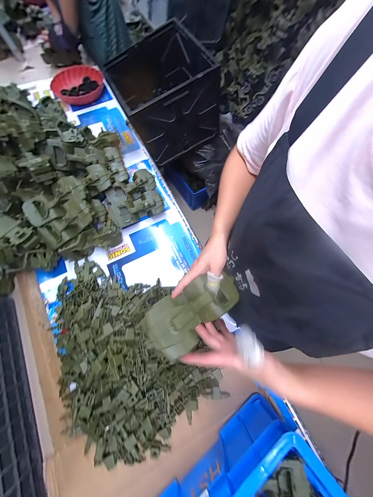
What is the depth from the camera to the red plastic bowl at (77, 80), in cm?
79.8
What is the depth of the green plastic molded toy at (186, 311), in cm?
27.3
